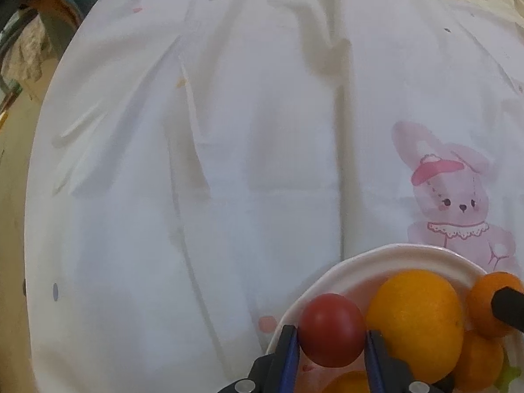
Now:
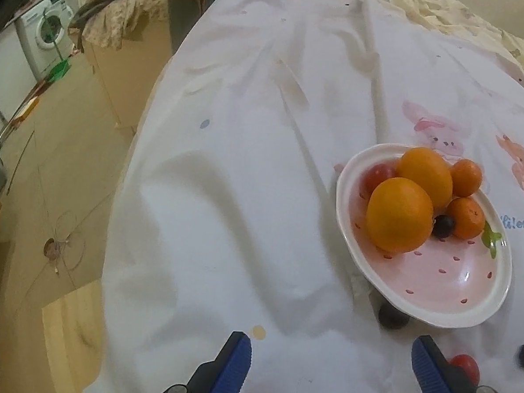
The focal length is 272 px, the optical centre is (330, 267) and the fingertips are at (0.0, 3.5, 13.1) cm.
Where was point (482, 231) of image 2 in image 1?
[497, 376]
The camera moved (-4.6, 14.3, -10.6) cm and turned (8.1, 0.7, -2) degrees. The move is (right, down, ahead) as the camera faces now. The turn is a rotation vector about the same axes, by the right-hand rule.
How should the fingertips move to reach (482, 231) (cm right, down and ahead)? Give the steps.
Same point in image 1: (497, 376)
Lens distortion: too large to triangulate
Estimated depth ≈ 27.1 cm
Right of the camera ≈ 17.1 cm
Down from the camera ≈ -4.1 cm
Offset = (right, down, depth) - fingertips = (17.1, -4.1, 27.1) - (0.0, 3.5, 13.1) = (17.1, -7.6, 14.0) cm
Between the fingers? no
